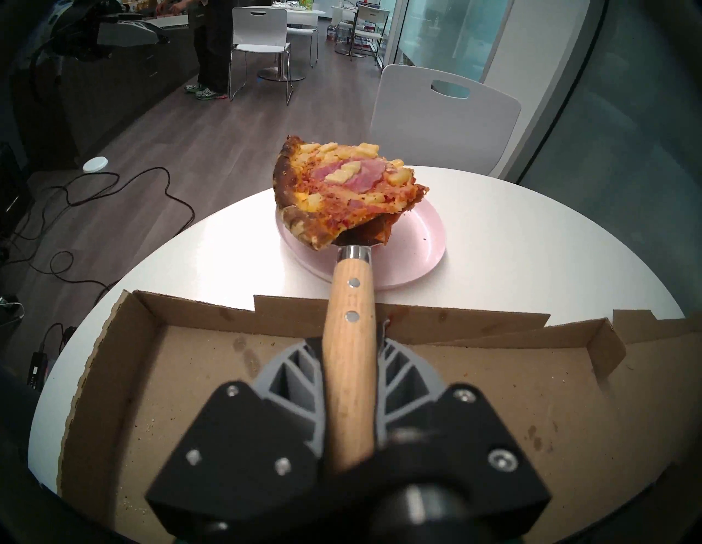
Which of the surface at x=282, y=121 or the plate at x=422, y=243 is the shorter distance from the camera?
the plate at x=422, y=243
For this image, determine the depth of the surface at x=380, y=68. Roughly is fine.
3.7 metres
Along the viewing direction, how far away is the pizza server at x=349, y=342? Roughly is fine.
0.1 metres
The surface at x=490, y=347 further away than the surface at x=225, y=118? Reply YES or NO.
NO
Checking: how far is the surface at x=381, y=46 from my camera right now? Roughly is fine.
4.0 metres
